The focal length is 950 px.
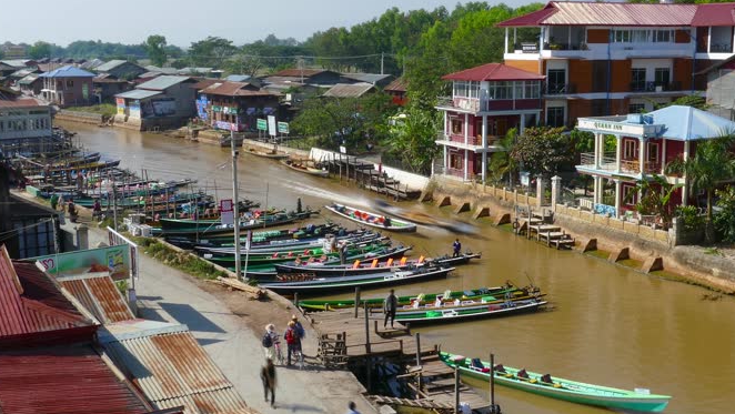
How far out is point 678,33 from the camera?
4553cm

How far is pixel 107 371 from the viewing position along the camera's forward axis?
1252cm

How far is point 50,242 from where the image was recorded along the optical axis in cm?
2806

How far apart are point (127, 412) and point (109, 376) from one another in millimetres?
1332

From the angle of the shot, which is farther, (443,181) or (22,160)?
(22,160)

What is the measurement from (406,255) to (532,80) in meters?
13.2

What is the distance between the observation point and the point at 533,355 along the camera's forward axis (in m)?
22.7

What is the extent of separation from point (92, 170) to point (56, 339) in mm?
38367

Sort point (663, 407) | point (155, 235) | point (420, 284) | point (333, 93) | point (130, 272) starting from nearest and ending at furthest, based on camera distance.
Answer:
point (663, 407)
point (130, 272)
point (420, 284)
point (155, 235)
point (333, 93)

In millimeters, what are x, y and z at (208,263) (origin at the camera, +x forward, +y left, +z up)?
(26961, 4523, -1607)

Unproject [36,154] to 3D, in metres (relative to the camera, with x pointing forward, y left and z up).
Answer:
(54.08, 18.87, 2.97)

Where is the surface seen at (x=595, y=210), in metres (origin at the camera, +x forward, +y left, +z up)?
(34.18, -8.22, -0.12)

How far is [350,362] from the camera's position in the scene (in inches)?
770

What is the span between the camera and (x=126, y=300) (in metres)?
20.1

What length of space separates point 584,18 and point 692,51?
20.3 ft

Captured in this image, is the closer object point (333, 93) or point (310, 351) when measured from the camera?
point (310, 351)

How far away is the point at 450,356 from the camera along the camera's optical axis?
20.3m

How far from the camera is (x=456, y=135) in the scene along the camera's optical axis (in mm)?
42240

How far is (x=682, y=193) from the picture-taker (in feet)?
103

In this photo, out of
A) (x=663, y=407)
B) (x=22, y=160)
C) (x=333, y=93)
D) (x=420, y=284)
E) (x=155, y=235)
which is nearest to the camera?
(x=663, y=407)

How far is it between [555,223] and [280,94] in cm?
3769

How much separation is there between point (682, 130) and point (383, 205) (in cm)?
1459

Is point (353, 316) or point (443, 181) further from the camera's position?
point (443, 181)
